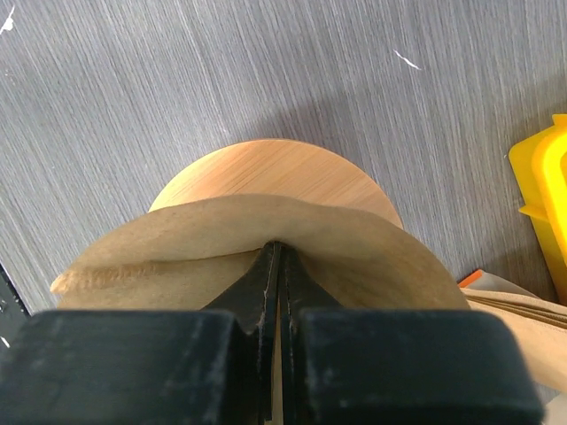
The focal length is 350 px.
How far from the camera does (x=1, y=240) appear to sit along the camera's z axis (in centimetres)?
29.4

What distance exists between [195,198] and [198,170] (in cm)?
1.2

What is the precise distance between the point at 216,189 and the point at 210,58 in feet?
0.525

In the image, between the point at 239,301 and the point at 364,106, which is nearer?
the point at 239,301

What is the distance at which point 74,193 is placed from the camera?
0.284 meters

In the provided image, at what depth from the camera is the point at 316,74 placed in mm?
262

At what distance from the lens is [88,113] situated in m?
0.267

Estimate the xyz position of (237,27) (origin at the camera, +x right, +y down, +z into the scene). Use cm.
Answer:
(-3.4, -13.5, 25.2)

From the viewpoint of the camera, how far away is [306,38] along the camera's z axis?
0.255 meters

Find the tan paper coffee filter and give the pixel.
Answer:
(178, 249)

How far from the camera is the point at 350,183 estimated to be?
0.141 m

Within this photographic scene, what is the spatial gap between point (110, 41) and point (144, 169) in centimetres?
9.7

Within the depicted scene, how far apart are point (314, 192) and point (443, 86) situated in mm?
188

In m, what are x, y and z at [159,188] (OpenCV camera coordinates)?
(-0.102, -0.020, 0.284)

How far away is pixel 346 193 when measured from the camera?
142mm

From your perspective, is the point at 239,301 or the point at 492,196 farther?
the point at 492,196

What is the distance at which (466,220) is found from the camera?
11.62 inches

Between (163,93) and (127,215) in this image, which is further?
(127,215)
